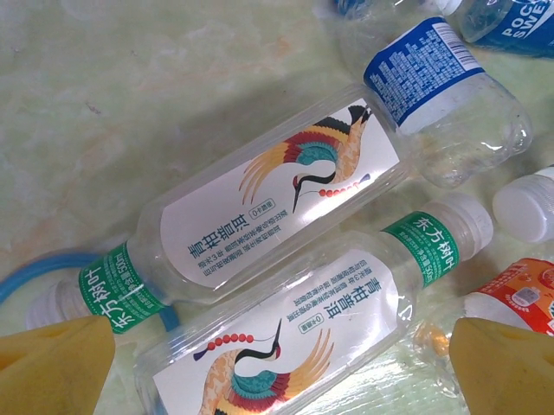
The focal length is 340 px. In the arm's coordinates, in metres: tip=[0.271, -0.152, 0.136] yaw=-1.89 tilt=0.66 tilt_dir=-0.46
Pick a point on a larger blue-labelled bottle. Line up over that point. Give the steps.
Larger blue-labelled bottle: pixel (516, 26)
Spot straight below the gripper: (264, 289)
Error right in the image ≈ 0.152 m
Error up in the image ≈ 0.159 m
Image right, in the arm's axes = (cos(yaw), sin(yaw)) = (cos(-1.89), sin(-1.89)) = (-0.314, -0.949)
Image up, in the arm's axes = (-sin(yaw), cos(yaw)) = (0.949, -0.314)
Move = error right × image right + error up × image up = 0.152 × (-0.314, -0.949) + 0.159 × (0.949, -0.314) = (0.103, -0.194) m
Target = tip + move = (0.271, -0.152) + (0.103, -0.194) = (0.374, -0.346) m
Distance to move = √(0.103² + (-0.194)²) = 0.220 m
Lined up before the move (within 0.02 m)? 0.220 ≥ 0.02, so no
